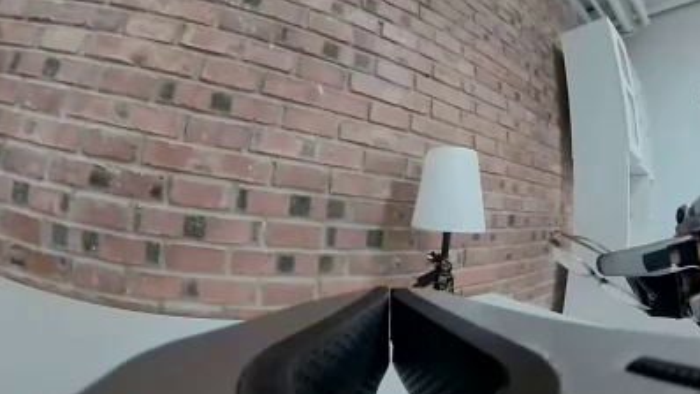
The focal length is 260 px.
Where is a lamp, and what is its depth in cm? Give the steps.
Pixel: (447, 204)
Edge pixels: (412, 218), (484, 218)
Size in pixels = 484 - 412 = 72 px
Actual size ≈ 14.9 cm
Distance = focal length * actual size / size in pixels = 260 * 14.9 / 72 = 53.8 cm
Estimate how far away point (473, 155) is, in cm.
54.4
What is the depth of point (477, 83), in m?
0.82
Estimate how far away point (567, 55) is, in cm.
111.0
